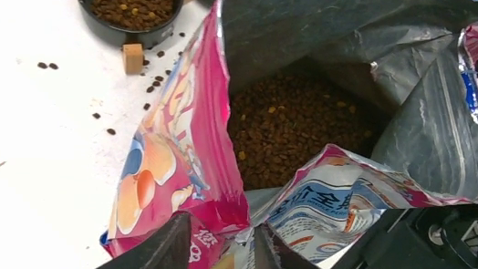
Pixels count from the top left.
### Distance between end-effector fingertips and the bag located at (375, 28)?
A: 33.0 cm
B: 18.6 cm
B

### Estimate the straight-line distance from the gripper tips to the bowl located at (118, 36).
A: 35.1 cm
B: 17.4 cm
C: 8.6 cm
D: 70.7 cm
A

